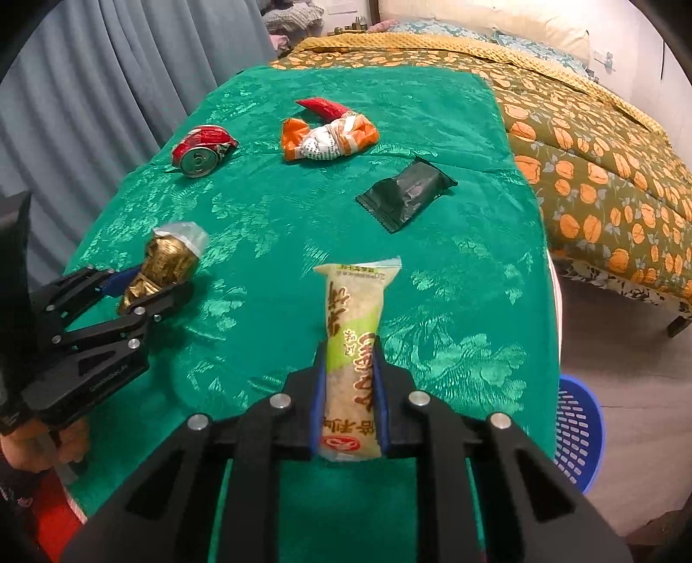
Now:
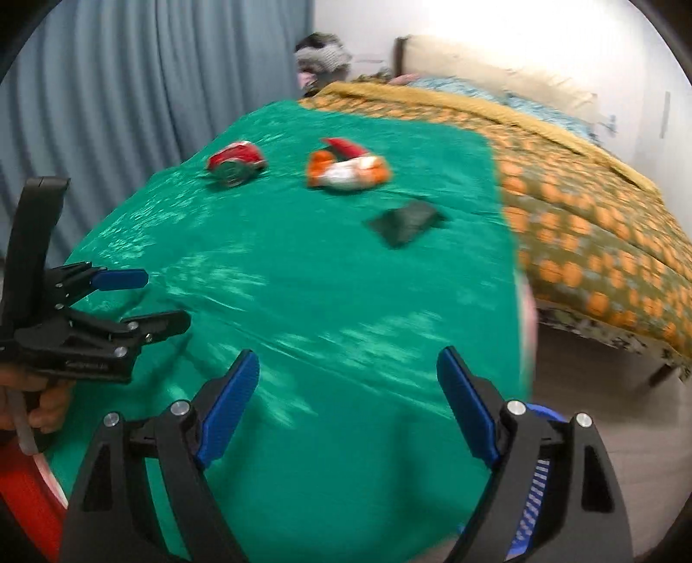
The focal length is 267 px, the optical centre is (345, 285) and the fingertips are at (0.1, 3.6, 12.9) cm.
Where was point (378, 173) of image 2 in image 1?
[364, 135]
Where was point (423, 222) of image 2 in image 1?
[426, 192]
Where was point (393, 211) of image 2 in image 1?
[389, 181]
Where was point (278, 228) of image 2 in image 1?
[256, 221]
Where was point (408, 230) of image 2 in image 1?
[409, 205]
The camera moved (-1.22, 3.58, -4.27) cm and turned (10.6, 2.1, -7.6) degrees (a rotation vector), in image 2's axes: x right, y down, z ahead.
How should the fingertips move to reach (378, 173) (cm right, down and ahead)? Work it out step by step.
Match in image 1: (364, 135)
Lens distortion: too large to triangulate
Depth ≈ 32.2 cm
Right of the camera ≈ 4.2 cm
Down from the camera ≈ -14.4 cm
From the fingertips = (right, down, depth) - fingertips = (4.2, -14.4, 32.2) - (0.1, 3.6, 12.9) = (4.1, -18.0, 19.3) cm
Between the fingers? no
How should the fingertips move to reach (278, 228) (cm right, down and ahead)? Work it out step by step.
Match in image 1: (256, 221)
Lens distortion: small
Without the rotation = (256, 221) rotated by (-10.6, -2.1, 7.6) degrees = (254, 259)
Parallax in y = 259 - 228 = 31 px
Pixels from centre = 259 - 285 = -26 px
Depth = (focal length * move down - pixels from centre * move ahead) / parallax = (267 * 3.58 - (-26) * (-4.27)) / 31 = (955.86 - 111.02) / 31 = 844.84 / 31 = 27.3 cm
Right of the camera ≈ -7.1 cm
Down from the camera ≈ -6.1 cm
From the fingertips = (right, down, depth) - fingertips = (-7.1, -6.1, 27.3) - (0.1, 3.6, 12.9) = (-7.2, -9.7, 14.4) cm
Between the fingers? no
